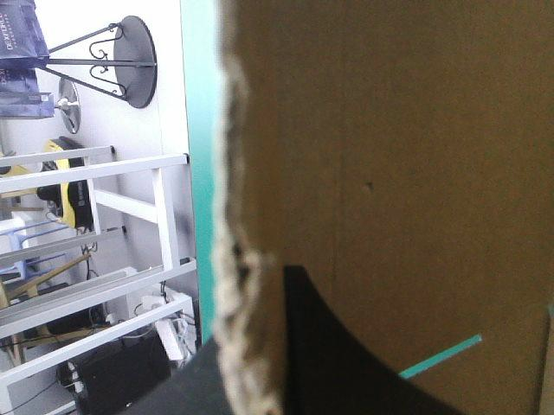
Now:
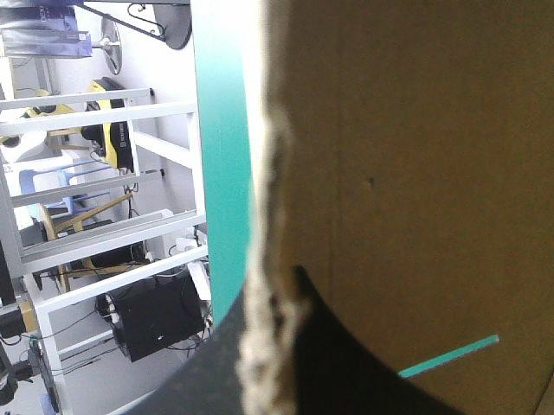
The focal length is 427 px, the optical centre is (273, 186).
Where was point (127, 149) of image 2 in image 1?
[86, 207]
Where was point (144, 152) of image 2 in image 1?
[105, 209]
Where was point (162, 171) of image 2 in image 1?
[124, 228]
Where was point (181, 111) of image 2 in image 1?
[146, 167]
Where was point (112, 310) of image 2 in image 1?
[75, 379]
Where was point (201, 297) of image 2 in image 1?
[170, 358]
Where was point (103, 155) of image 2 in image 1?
[60, 215]
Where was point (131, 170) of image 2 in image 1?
[90, 229]
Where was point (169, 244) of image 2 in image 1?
[133, 303]
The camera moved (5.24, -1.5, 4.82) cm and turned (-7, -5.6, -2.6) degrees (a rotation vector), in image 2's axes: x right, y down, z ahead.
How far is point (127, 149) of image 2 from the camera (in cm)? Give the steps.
In image 1: (86, 207)
Lens distortion: small
Corrected for the turn = (86, 207) rotated by (7, 5.6, 2.6) degrees = (134, 148)
Disparity in x = 134 - 127 = 7 px, too small to triangulate
Depth by eye ≈ 355.4 cm
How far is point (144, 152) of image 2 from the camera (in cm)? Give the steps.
In image 1: (105, 209)
Lens distortion: small
Corrected for the turn = (105, 209) rotated by (7, 5.6, 2.6) degrees = (152, 150)
Disparity in x = 152 - 144 = 8 px, too small to triangulate
Depth by eye ≈ 345.5 cm
